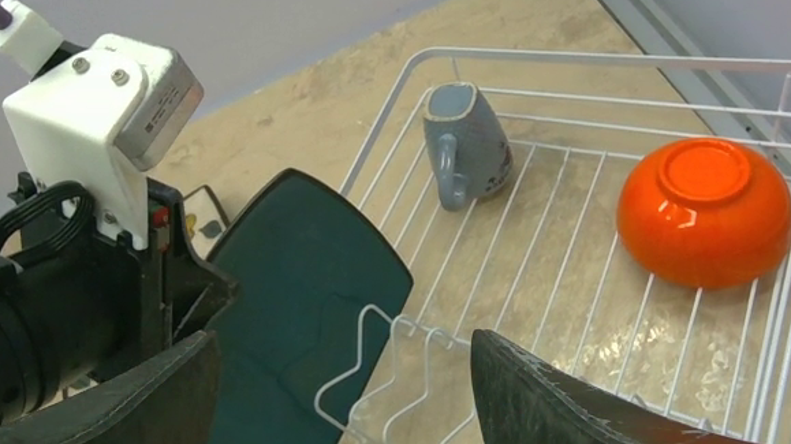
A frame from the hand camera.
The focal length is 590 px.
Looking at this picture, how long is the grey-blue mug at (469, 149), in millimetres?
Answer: 98 mm
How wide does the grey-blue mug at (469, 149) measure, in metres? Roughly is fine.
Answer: 0.06 m
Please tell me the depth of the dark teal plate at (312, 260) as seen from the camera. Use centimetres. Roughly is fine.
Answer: 40 cm
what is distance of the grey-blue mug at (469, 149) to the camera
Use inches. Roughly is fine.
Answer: 18 in
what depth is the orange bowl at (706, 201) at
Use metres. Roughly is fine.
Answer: 0.37 m
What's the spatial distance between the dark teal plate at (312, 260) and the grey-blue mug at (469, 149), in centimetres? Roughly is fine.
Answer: 16 cm
